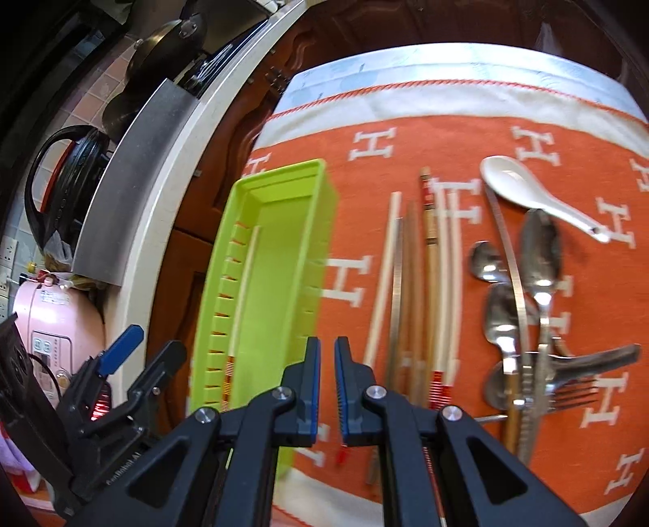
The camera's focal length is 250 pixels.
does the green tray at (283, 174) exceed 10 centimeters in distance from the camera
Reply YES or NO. YES
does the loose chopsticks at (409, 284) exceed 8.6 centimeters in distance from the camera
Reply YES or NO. YES
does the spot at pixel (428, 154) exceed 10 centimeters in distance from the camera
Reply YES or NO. YES
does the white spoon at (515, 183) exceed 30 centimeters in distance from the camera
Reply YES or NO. NO
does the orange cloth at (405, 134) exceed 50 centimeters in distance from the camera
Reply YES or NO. NO
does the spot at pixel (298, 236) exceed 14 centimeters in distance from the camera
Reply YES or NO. YES
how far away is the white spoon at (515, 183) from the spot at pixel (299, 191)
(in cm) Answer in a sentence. My estimate is 21.1 centimeters.
